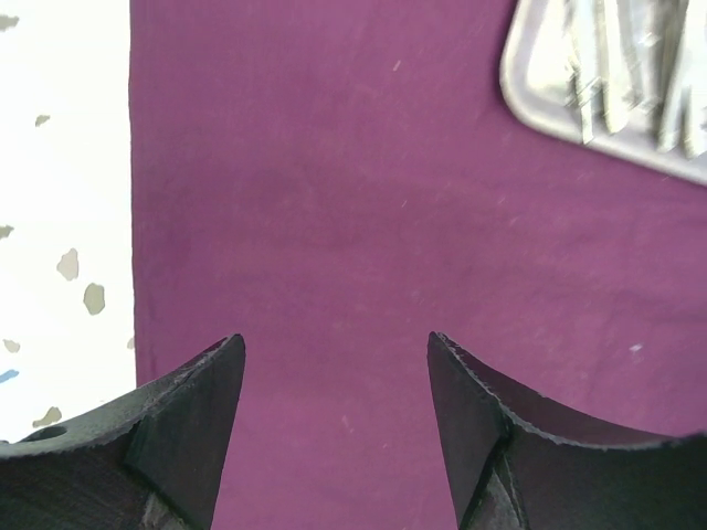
Given the surface at (x=225, y=469) and the surface at (x=234, y=370), return the one closer to the camera.
Options: the surface at (x=225, y=469) | the surface at (x=234, y=370)
the surface at (x=234, y=370)
What is the distance between the camera and the surface at (x=149, y=240)?
Options: 11.2 cm | 24.3 cm
24.3 cm
Tell me if the surface at (x=672, y=188) is beyond 12 cm from the camera.
Options: No | Yes
Yes
distance from the surface at (x=672, y=188) to the surface at (x=234, y=370)?
Options: 29.9 cm | 18.2 cm | 11.1 cm | 6.8 cm
29.9 cm
I want to know how far the surface at (x=303, y=423) is from the camera.
Options: 13.4 cm | 28.2 cm | 6.4 cm
28.2 cm
Let me know the depth of the surface at (x=245, y=505).
Options: 131.6 cm | 28.8 cm | 13.5 cm | 61.6 cm
28.8 cm
